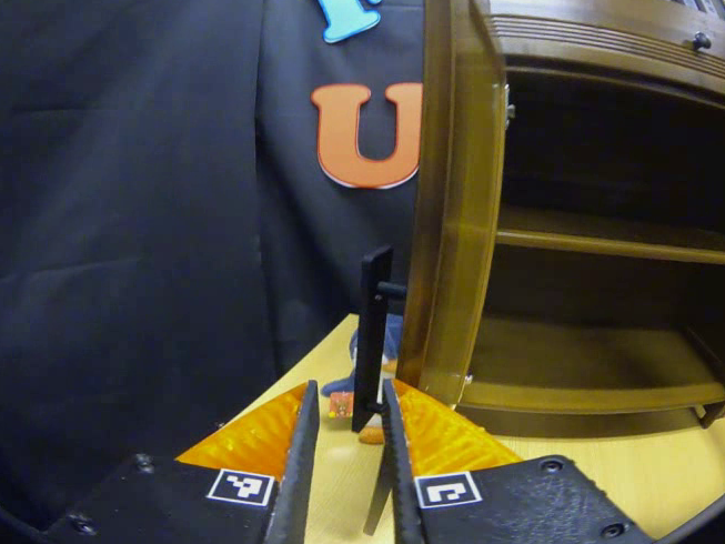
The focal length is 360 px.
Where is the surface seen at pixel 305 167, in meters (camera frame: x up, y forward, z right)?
(0.290, 0.828, -0.141)

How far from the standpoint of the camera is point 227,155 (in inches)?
28.24

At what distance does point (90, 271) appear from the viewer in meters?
0.530

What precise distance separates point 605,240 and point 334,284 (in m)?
0.714

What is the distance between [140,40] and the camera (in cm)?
44.5

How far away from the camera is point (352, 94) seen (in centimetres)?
73.9

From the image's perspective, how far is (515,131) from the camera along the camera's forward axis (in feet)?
1.810

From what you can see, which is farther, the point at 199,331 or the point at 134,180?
the point at 199,331

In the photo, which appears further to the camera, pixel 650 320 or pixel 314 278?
pixel 314 278

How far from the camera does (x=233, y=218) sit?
2.569ft

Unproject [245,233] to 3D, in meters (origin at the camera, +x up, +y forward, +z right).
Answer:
(0.100, 0.824, -0.283)

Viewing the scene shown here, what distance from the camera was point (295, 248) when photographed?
0.956m

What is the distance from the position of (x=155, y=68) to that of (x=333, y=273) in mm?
709

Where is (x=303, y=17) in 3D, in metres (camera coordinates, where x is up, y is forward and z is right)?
(0.736, 0.681, -0.158)

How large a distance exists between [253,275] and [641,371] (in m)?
0.904

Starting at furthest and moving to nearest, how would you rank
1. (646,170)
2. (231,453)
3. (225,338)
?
(225,338), (646,170), (231,453)

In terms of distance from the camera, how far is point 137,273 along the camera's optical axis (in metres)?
0.618

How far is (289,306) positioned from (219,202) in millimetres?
410

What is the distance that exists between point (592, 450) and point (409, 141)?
31.42 inches

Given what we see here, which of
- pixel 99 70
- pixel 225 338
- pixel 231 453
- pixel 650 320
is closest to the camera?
pixel 231 453

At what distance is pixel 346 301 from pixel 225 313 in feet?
1.068

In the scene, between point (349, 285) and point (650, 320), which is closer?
point (650, 320)

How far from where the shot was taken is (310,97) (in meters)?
0.764
